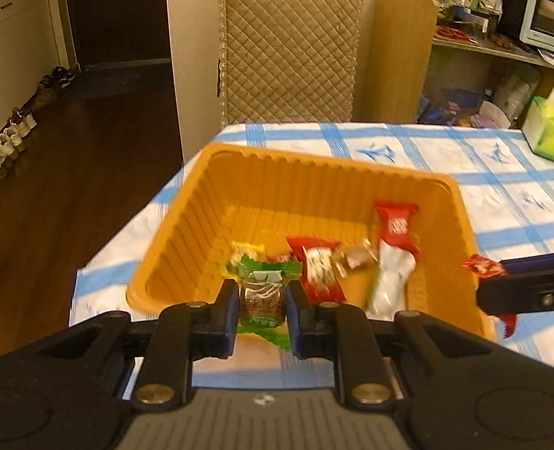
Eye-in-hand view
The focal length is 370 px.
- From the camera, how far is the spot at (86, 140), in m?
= 1.851
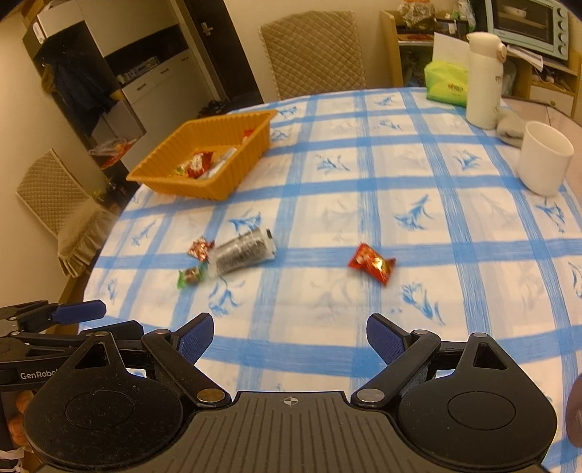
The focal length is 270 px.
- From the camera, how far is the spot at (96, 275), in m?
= 0.423
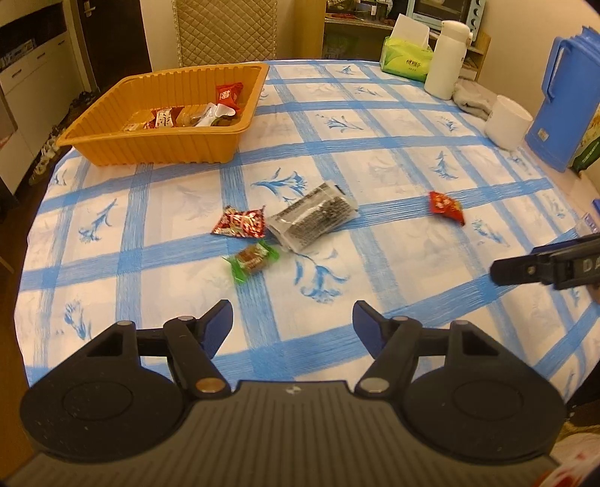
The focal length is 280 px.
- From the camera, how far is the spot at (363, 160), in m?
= 0.336
